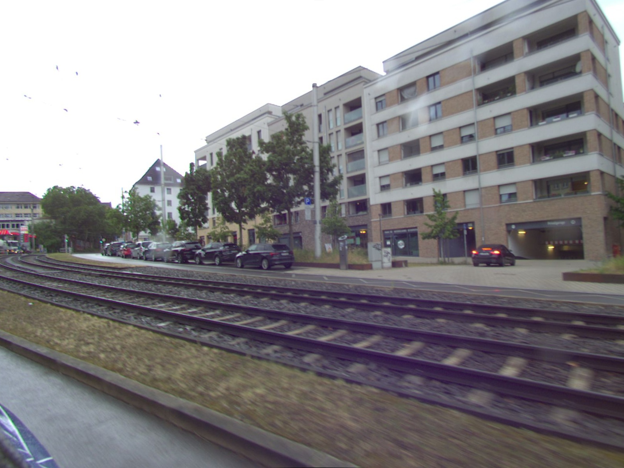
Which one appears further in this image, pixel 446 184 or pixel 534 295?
pixel 446 184

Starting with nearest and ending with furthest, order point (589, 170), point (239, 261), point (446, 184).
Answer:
1. point (239, 261)
2. point (589, 170)
3. point (446, 184)

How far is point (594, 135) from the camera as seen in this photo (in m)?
27.6

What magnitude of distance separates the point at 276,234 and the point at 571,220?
2908 centimetres

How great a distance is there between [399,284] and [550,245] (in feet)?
110

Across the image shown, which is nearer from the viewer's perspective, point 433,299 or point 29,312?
point 29,312

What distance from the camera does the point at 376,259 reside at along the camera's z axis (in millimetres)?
20856

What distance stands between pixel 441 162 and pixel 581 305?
3053cm

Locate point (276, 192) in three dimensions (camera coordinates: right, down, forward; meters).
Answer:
(-2.17, -2.50, 23.90)

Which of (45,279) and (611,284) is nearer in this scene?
(611,284)

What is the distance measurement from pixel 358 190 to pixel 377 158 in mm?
4346

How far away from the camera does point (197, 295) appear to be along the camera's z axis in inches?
419

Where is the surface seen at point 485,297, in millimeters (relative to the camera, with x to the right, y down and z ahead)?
(4256, 1517, 9450)

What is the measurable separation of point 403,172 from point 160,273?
1118 inches

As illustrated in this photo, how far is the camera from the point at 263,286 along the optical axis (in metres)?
12.3

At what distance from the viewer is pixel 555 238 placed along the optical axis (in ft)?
122

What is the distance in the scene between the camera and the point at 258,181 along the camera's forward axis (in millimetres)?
27398

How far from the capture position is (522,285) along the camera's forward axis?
41.6ft

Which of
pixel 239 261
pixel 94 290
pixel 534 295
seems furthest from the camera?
pixel 239 261

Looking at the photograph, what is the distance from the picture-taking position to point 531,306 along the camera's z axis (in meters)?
8.38

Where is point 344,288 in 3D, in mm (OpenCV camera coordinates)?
(1002, 1658, 12100)

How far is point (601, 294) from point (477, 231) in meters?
24.4

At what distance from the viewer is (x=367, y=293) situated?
10829 millimetres
